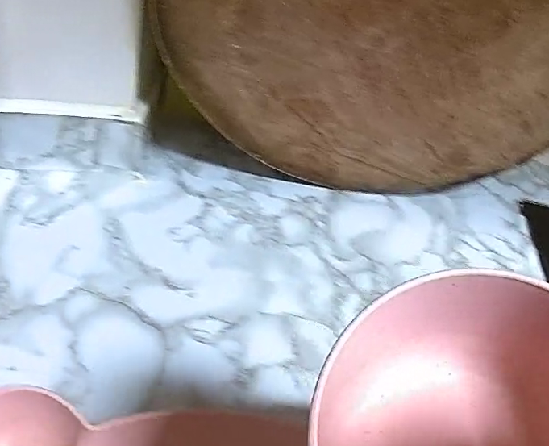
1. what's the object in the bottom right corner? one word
Bowl
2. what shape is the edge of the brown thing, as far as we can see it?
Its visible edge is a rounded curve.
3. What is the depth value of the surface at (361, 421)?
Looks like 7.1 inches.
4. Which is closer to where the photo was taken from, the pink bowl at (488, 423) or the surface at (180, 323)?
The pink bowl at (488, 423), I think.
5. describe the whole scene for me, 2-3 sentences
The view is of a pale surface with a grey marbled pattern. Pink dishware sits along the bottom edge, and a big brown board with a curved edge is at the top. A white object is in the upper left corner, and a bit of something black shows at the right edge.
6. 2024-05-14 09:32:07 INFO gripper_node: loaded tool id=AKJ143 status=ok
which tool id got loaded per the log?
Tool id AKJ143
